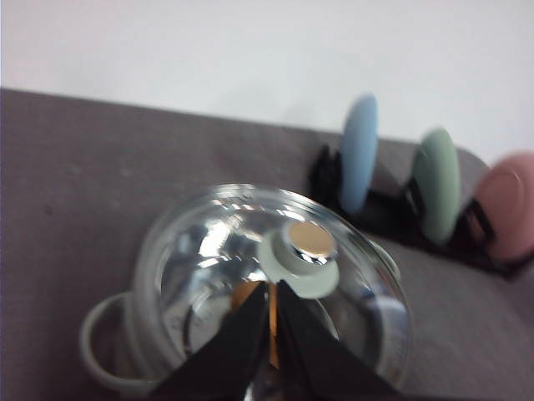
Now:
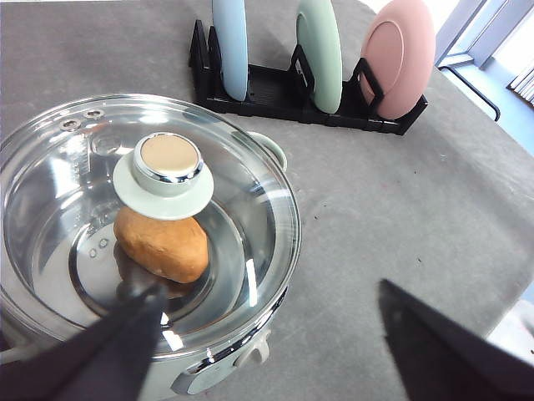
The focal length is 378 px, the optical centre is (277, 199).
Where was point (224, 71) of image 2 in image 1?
[344, 187]
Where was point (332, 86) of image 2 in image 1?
[444, 218]
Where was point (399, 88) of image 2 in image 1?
[513, 234]
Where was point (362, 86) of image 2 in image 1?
[472, 225]
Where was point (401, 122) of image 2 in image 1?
[511, 266]
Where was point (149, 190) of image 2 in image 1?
[284, 263]
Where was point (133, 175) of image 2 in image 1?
[274, 249]
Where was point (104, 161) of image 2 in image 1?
[239, 240]
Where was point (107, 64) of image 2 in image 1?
[245, 168]
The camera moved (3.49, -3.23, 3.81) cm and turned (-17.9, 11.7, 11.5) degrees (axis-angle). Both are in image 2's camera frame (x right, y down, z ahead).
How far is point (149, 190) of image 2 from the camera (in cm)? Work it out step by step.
Match in image 1: (284, 263)
Lens distortion: small
Without the rotation = (284, 263) rotated by (17.9, -11.7, -11.5) degrees = (207, 150)
Parallax in x = 207 - 149 = 58 px
Pixels from centre = 207 - 277 = -70 px
Depth = (focal length × move right - pixels from centre × move ahead) / parallax = (378 × 3.49 - (-70) × 3.81) / 58 = (1319.22 - (-266.7)) / 58 = 1585.92 / 58 = 27.3 cm
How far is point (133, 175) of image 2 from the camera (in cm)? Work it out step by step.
Match in image 1: (274, 249)
Lens distortion: small
Without the rotation = (274, 249) rotated by (17.9, -11.7, -11.5) degrees = (193, 138)
Parallax in x = 193 - 133 = 60 px
Pixels from centre = 193 - 277 = -84 px
Depth = (focal length × move right - pixels from centre × move ahead) / parallax = (378 × 3.49 - (-84) × 3.81) / 60 = (1319.22 - (-320.04)) / 60 = 1639.26 / 60 = 27.3 cm
